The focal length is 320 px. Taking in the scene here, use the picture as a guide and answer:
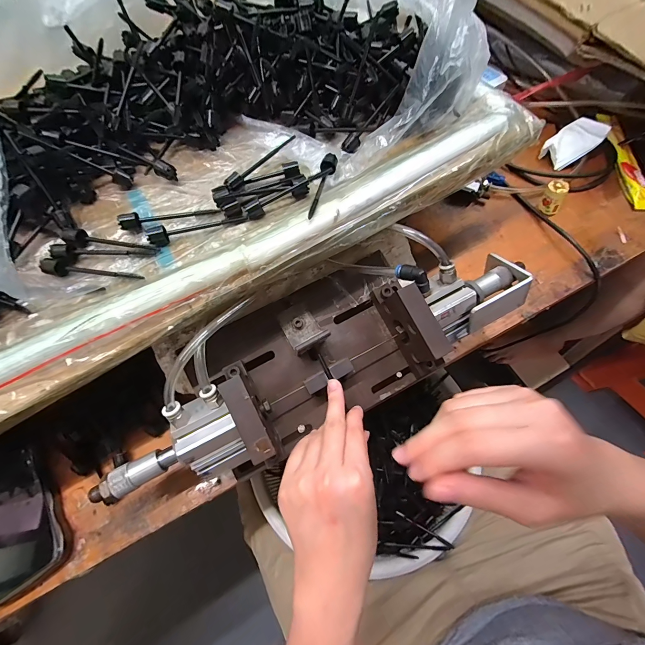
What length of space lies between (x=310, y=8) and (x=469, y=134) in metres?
0.196

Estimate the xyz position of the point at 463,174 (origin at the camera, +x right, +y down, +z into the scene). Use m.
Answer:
(0.139, -0.146, 0.318)

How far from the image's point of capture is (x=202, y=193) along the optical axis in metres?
0.317

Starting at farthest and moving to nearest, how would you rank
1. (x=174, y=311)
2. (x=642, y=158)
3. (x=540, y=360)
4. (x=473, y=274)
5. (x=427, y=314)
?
(x=540, y=360), (x=642, y=158), (x=473, y=274), (x=427, y=314), (x=174, y=311)

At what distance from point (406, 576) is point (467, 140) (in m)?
0.529

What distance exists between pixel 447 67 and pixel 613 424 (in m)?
1.283

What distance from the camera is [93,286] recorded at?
268mm

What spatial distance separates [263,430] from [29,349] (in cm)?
18.3

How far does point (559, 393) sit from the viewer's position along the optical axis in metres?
1.123

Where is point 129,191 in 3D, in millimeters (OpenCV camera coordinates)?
(-192, -131, 320)

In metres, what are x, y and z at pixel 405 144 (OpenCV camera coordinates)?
(0.086, -0.185, 0.335)

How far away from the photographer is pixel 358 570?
0.223 metres

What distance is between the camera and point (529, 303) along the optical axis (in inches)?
16.08

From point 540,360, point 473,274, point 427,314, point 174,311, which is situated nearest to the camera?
point 174,311

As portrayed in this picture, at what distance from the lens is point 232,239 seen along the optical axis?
0.284 metres

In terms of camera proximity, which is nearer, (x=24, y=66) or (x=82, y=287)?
(x=82, y=287)

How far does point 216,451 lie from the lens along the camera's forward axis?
10.61 inches

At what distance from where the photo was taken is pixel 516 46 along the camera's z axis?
1.894 feet

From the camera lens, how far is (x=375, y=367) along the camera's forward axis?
34.8cm

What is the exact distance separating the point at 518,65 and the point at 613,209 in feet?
1.063

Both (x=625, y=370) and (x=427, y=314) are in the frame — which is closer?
(x=427, y=314)

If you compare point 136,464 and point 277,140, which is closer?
point 136,464

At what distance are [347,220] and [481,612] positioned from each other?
42.2 cm
